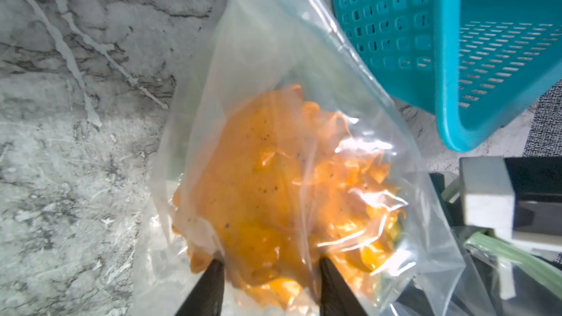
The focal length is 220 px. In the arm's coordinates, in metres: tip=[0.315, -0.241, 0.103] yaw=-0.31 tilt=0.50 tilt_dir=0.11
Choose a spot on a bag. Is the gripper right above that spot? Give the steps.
Bag: at (333, 198)
Where the gripper would land: (266, 268)
Offset right in the image ≈ 0.027 m
Offset up in the image ≈ 0.028 m
Image right, in the arm's axes = (cos(yaw), sin(yaw)) = (cos(-0.31), sin(-0.31)) = (0.952, -0.305)
Image up, in the arm's axes = (-sin(yaw), cos(yaw)) = (0.305, 0.952)
Move = offset right · image right + offset up · image up = 0.027 · (0.952, -0.305) + 0.028 · (0.305, 0.952) = (0.034, 0.018) m
Goal = tip + move = (0.315, -0.241) + (0.034, 0.018) = (0.349, -0.223) m
Distance to move = √(0.034² + 0.018²) = 0.038 m
Lined up (within 0.02 m)? 0.038 ≥ 0.02, so no
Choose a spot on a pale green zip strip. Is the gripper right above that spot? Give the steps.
Pale green zip strip: at (507, 251)
Where the gripper would land: (266, 268)
Offset right in the image ≈ 0.158 m
Offset up in the image ≈ -0.028 m (measured in the arm's xy plane; from this camera angle, the point appears above the landing spot)
Image right, in the arm's axes = (cos(yaw), sin(yaw)) = (cos(-0.31), sin(-0.31)) = (0.952, -0.305)
Image up, in the arm's axes = (-sin(yaw), cos(yaw)) = (0.305, 0.952)
Move = offset right · image right + offset up · image up = 0.158 · (0.952, -0.305) + (-0.028) · (0.305, 0.952) = (0.142, -0.075) m
Goal = tip + move = (0.315, -0.241) + (0.142, -0.075) = (0.457, -0.316) m
Distance to move = √(0.142² + (-0.075)²) = 0.161 m
Lined up (within 0.02 m)? 0.161 ≥ 0.02, so no
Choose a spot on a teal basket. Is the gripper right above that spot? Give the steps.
Teal basket: at (456, 17)
Where the gripper would land: (266, 268)
Offset right in the image ≈ 0.087 m
Offset up in the image ≈ 0.097 m
Image right, in the arm's axes = (cos(yaw), sin(yaw)) = (cos(-0.31), sin(-0.31)) = (0.952, -0.305)
Image up, in the arm's axes = (-sin(yaw), cos(yaw)) = (0.305, 0.952)
Move = offset right · image right + offset up · image up = 0.087 · (0.952, -0.305) + 0.097 · (0.305, 0.952) = (0.112, 0.066) m
Goal = tip + move = (0.315, -0.241) + (0.112, 0.066) = (0.427, -0.175) m
Distance to move = √(0.112² + 0.066²) = 0.130 m
Lined up (within 0.02 m)? 0.130 ≥ 0.02, so no
